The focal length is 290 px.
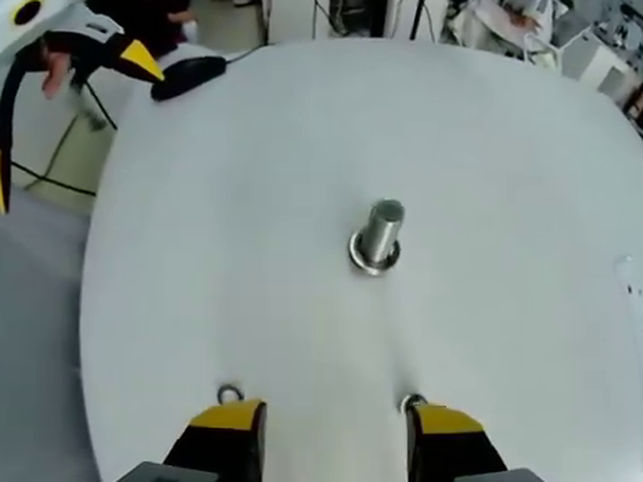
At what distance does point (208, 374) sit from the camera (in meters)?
0.180

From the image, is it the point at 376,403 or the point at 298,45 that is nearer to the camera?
the point at 376,403

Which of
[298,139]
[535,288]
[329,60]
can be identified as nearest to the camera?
[535,288]

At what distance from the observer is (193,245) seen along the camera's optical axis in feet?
0.742

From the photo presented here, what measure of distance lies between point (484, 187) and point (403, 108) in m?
0.129

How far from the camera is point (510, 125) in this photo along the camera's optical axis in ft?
1.027

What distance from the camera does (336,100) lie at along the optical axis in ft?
1.022

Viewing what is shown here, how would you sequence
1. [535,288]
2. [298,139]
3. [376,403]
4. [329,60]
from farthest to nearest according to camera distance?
[329,60]
[298,139]
[535,288]
[376,403]

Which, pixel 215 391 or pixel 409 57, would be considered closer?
pixel 215 391

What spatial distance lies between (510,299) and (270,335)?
0.637ft

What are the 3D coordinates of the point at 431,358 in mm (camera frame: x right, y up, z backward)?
(79, -81, -186)

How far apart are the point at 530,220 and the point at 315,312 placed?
23.0cm

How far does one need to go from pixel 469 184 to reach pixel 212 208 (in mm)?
238

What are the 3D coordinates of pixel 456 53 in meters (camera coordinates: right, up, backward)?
(0.234, 0.343, -0.404)

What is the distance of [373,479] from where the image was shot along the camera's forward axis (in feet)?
0.478

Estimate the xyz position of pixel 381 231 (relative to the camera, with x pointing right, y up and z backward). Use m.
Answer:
(0.035, 0.006, -0.169)

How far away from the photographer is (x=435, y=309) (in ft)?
0.663

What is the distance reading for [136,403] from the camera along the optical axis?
166 mm

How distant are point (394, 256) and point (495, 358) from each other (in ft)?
0.372

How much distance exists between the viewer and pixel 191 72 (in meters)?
0.318

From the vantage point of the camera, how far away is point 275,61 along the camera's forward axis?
360 millimetres

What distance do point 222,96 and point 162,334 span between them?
283 millimetres

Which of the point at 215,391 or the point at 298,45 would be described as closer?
the point at 215,391
